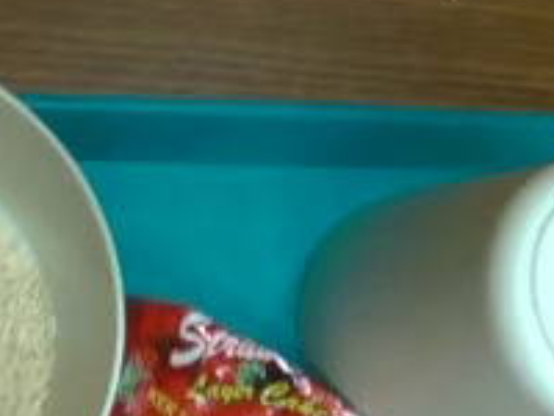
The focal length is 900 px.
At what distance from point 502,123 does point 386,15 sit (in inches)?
1.93

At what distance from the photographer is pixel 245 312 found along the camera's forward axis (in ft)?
0.81

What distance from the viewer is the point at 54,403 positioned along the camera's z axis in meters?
0.21

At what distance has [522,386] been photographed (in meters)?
0.18

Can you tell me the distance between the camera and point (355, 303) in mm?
215

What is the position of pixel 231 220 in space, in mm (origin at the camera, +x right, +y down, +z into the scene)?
(-13, 4, 250)

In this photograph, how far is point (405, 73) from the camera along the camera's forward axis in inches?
11.08

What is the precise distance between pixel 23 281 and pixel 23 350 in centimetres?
1.7

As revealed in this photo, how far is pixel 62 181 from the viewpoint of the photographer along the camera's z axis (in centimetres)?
19.5

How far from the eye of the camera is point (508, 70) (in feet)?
0.96

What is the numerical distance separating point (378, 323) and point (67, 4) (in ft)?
0.41

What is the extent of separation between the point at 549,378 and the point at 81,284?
10.1 cm

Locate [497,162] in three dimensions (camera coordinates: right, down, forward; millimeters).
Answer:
(65, -13, 281)

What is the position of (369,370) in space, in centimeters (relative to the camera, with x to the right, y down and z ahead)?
(2.1, 3.8, 21.5)

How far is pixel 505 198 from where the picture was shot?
0.604 ft

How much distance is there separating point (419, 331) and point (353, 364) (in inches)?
1.35

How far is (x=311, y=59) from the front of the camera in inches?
10.70
